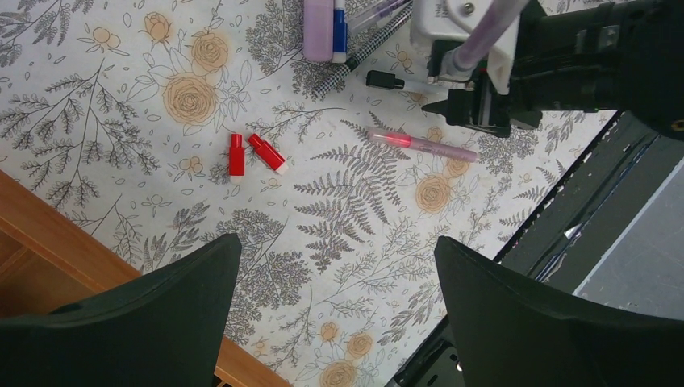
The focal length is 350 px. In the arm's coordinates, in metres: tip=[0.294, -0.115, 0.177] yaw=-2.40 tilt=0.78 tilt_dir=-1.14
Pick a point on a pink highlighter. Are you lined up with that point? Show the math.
Pink highlighter: pixel (319, 39)
Going straight down, the gripper lands at: (286, 193)
Gap right in the image ≈ 0.026 m
Gap up in the image ≈ 0.126 m
Image right, in the arm's axes = (cos(yaw), sin(yaw)) = (cos(-2.40), sin(-2.40)) = (-0.737, -0.675)
Image up, in the arm's axes = (-sin(yaw), cos(yaw)) = (0.675, -0.737)
Move = gap right × image right + gap up × image up = 0.026 × (-0.737, -0.675) + 0.126 × (0.675, -0.737) = (0.066, -0.110) m
New position = tip + move = (0.294, -0.115) + (0.066, -0.110) = (0.360, -0.225) m
Distance to move = √(0.066² + (-0.110)²) = 0.128 m
Lined up (within 0.02 m)? 0.128 ≥ 0.02, so no
